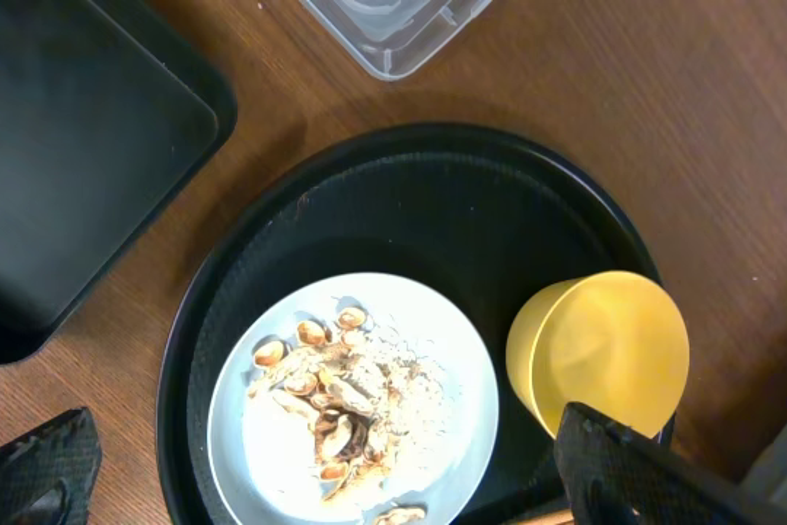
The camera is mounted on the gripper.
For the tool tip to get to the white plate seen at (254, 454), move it 4.8 centimeters to the left, 16.5 centimeters down and 14.2 centimeters forward.
